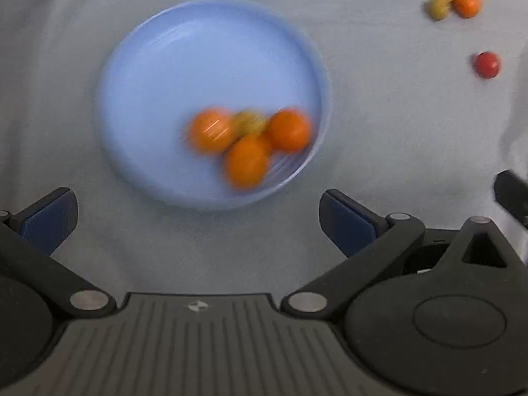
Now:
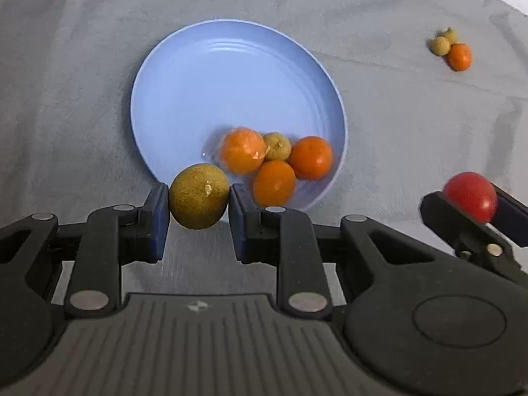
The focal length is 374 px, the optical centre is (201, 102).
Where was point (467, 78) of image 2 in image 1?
[478, 25]
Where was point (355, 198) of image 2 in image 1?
[346, 168]
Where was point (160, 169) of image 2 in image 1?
[134, 157]
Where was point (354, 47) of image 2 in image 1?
[342, 7]
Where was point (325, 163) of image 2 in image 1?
[303, 135]
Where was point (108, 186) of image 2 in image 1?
[91, 177]
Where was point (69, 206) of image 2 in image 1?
hidden
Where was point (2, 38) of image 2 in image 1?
out of view
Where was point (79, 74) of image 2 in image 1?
[62, 76]
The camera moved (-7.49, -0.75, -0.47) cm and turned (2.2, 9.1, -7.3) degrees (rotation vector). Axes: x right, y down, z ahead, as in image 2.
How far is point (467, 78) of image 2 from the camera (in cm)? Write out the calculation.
Match in image 1: (478, 25)
Lens distortion: too large to triangulate
Depth by eye ≈ 41.3 cm
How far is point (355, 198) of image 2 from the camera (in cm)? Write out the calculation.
Match in image 1: (346, 168)
Lens distortion: too large to triangulate
Depth by eye ≈ 31.8 cm
